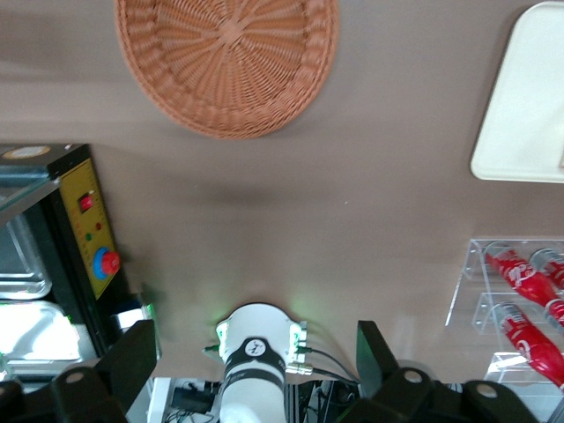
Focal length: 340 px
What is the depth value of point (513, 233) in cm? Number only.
65.8
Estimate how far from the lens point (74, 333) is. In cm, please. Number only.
61.1
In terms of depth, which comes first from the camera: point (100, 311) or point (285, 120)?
point (285, 120)
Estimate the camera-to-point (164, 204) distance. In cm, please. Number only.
63.2
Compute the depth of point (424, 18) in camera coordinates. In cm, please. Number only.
49.1
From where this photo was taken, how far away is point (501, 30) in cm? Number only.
49.7
